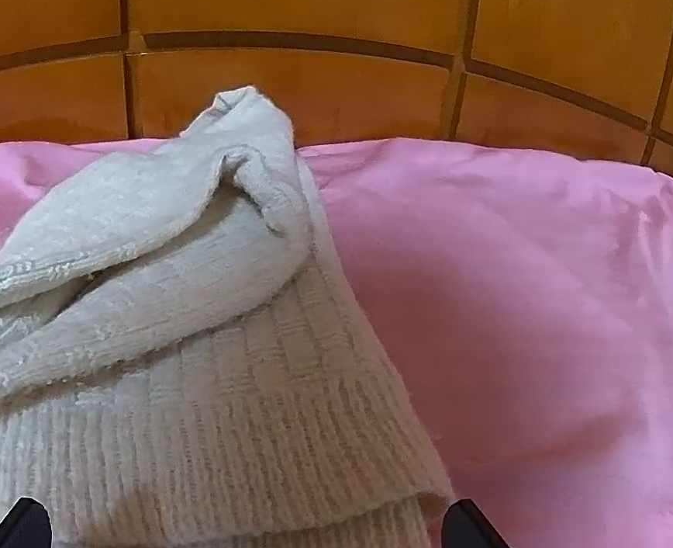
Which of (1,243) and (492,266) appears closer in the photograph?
(1,243)

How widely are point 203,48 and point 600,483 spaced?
1.940ft

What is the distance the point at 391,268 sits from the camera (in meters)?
0.393

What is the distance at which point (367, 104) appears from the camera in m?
0.632

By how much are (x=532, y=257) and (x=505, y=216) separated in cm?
7.4

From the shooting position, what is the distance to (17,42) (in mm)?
453

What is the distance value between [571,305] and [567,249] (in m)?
0.113

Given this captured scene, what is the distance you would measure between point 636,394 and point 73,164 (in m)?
0.608

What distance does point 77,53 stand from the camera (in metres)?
0.490

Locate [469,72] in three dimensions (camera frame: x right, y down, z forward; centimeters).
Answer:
(19.8, -29.3, 63.2)

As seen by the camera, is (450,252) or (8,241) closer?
(8,241)

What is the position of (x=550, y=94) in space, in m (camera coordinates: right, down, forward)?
(0.343, -0.295, 0.673)

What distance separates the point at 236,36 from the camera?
0.539m

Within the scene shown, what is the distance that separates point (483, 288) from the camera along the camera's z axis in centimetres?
41.2

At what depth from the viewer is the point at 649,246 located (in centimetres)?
56.2

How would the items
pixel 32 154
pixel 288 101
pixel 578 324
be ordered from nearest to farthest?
1. pixel 578 324
2. pixel 32 154
3. pixel 288 101

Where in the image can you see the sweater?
[170, 381]

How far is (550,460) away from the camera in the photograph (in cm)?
25.9
